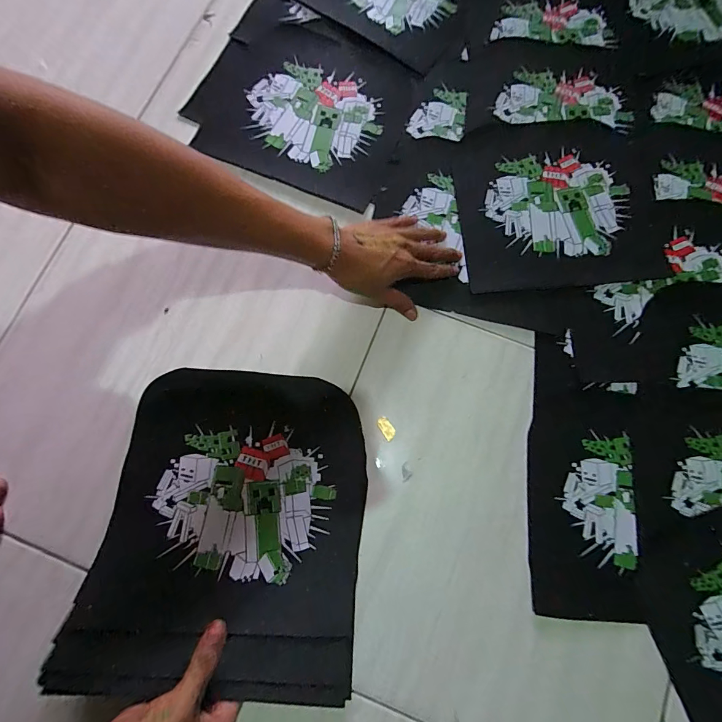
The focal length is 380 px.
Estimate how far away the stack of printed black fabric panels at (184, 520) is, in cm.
37.3
